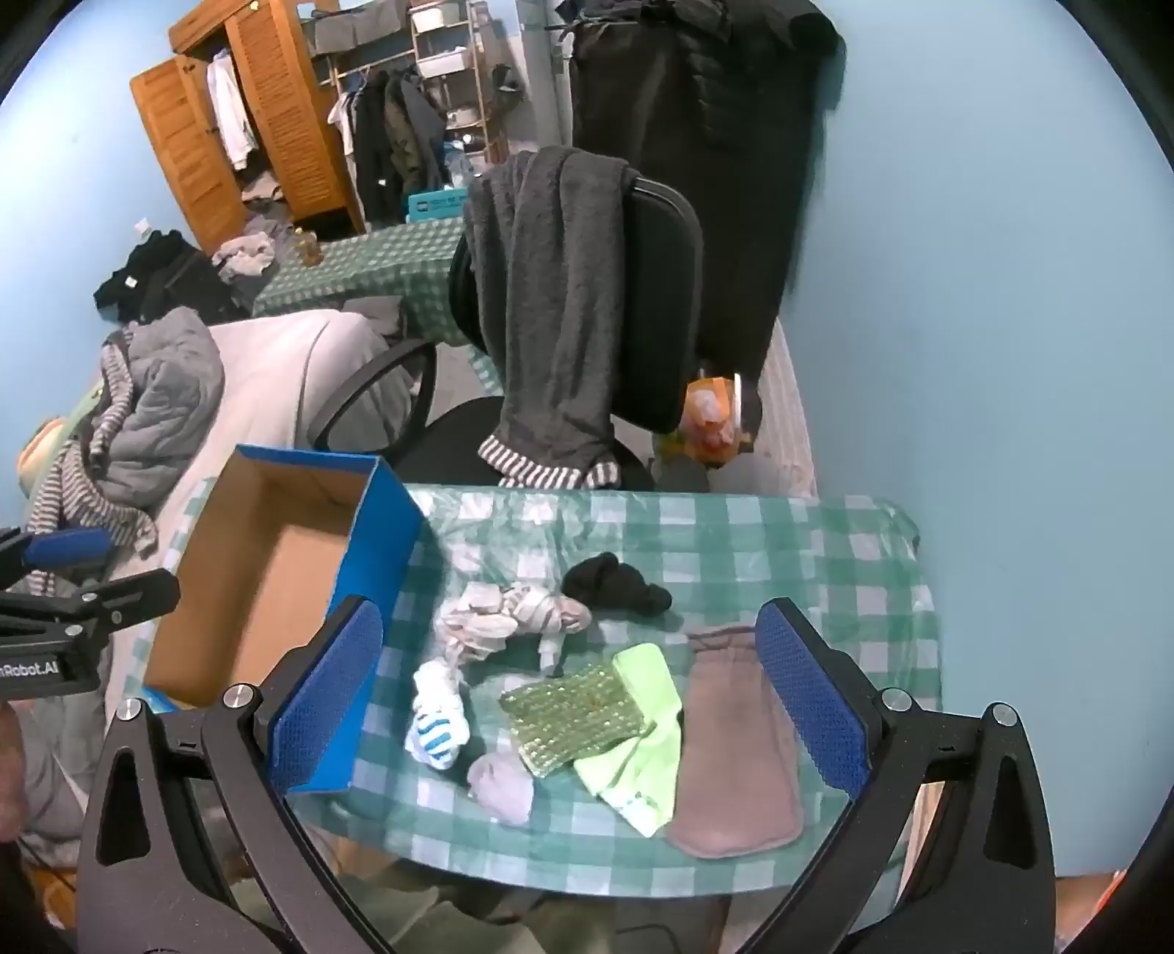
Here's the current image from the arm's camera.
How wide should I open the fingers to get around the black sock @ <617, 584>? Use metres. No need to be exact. I'd put it at 0.05 m.
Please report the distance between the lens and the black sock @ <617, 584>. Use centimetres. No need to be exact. Around 38 cm.
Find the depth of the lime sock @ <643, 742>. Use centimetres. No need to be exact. The camera is 32 cm from the lime sock @ <643, 742>.
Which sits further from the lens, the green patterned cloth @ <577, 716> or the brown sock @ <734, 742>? The green patterned cloth is deeper.
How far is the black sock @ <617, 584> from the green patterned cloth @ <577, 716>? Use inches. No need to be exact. Around 5 in.
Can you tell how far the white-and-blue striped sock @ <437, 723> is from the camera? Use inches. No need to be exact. I'd estimate 12 in.
